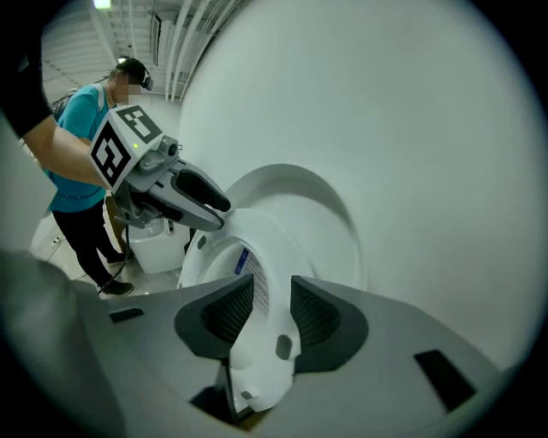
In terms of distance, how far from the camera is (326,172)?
201 mm

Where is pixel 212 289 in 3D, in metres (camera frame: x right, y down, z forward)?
(-0.039, 0.048, 0.070)

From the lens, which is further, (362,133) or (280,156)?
(280,156)

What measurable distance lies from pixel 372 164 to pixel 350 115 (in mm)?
99

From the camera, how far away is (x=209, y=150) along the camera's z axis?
608 millimetres

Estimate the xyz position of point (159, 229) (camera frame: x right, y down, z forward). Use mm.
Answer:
(-912, 128, 827)

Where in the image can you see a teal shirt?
(81, 111)

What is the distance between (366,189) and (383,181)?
2.7 cm

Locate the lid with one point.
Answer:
[317, 214]

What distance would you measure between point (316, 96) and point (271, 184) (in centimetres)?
21.3

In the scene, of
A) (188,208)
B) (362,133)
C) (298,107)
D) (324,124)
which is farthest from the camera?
(298,107)

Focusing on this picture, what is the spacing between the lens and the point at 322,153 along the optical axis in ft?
0.68

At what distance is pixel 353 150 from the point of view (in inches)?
6.76

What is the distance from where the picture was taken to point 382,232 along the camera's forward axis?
14.3cm

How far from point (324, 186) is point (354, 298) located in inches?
5.37

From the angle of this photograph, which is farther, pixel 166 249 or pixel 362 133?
pixel 166 249

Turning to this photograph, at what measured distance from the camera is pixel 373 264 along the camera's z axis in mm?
146

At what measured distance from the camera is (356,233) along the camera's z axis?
5.75 inches

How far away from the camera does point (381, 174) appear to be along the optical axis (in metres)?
0.15
